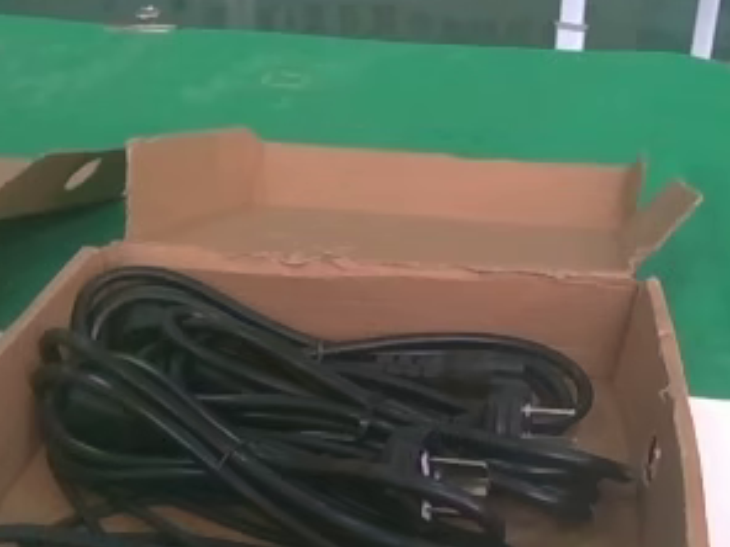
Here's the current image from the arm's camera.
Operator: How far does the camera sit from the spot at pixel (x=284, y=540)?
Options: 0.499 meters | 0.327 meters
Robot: 0.327 meters
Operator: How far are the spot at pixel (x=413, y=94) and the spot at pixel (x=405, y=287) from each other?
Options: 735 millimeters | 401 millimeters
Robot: 401 millimeters
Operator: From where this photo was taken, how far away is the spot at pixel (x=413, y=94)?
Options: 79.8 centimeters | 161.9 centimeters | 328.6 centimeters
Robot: 79.8 centimeters
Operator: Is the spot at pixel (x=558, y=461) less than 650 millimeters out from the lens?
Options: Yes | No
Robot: Yes
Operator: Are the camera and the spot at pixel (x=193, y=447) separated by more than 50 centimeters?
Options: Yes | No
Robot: No
